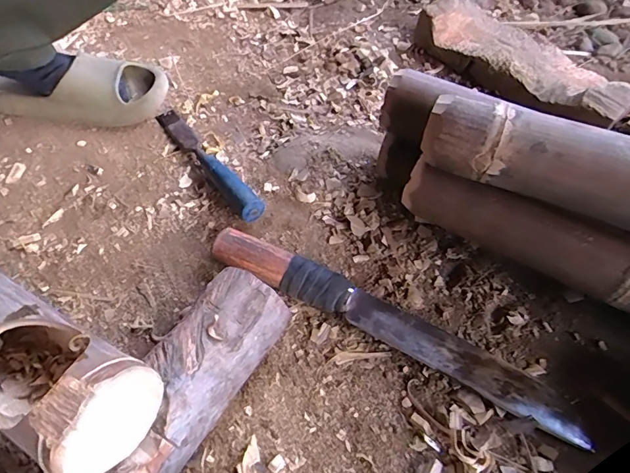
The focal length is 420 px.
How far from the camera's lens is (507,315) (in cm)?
38.6

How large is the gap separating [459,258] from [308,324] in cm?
16.7

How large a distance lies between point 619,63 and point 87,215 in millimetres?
728

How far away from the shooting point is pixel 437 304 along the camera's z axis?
39.8 cm

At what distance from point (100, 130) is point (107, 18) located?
29.3 centimetres

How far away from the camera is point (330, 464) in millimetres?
318

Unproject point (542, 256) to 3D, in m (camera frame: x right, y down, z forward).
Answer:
(0.184, 0.016, 0.340)

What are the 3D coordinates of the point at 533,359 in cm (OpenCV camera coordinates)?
(18.5, 10.4, 35.8)

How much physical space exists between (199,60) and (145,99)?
0.479 ft

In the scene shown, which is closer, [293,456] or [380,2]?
[293,456]

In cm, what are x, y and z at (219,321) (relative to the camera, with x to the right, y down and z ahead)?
(-7.3, 6.5, 32.1)

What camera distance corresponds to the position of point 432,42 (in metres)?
0.61

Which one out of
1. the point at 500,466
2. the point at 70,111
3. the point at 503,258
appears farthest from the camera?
the point at 70,111

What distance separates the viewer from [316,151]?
480 millimetres

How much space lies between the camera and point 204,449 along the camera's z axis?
0.32 meters

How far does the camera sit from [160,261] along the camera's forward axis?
421mm

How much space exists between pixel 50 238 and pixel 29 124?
19.1 cm

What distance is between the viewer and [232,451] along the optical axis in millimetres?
318

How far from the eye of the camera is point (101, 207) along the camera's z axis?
0.46 metres

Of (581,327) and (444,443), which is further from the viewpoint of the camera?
(581,327)

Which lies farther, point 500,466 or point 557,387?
point 557,387

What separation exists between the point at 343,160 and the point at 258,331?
0.23 metres

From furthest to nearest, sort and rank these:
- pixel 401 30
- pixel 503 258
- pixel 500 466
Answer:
pixel 401 30, pixel 503 258, pixel 500 466
